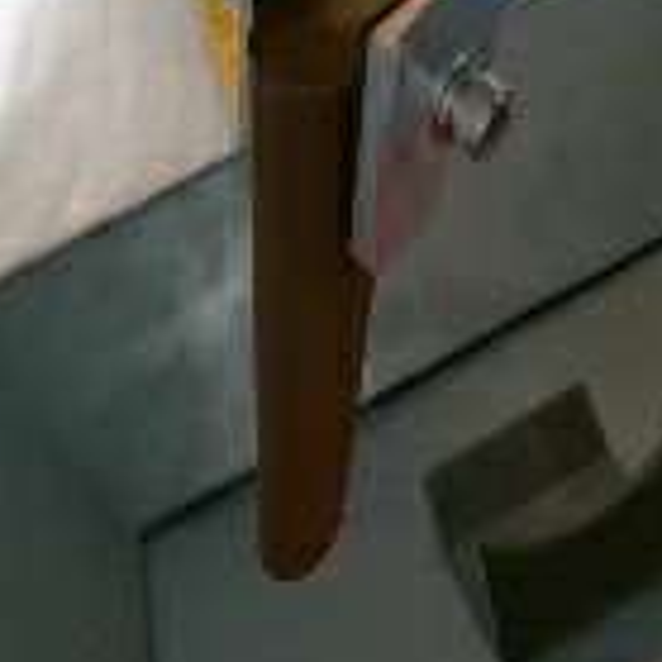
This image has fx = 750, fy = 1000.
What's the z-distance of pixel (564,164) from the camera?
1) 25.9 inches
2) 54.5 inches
1) 25.9 inches
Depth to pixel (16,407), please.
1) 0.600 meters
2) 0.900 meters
1) 0.600 meters
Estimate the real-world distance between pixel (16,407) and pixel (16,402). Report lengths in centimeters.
0.6 centimeters
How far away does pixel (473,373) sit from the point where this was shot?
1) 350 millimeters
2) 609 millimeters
2) 609 millimeters
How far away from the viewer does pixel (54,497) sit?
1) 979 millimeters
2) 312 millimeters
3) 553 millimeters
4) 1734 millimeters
3) 553 millimeters
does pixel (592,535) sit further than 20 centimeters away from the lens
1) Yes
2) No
1) Yes
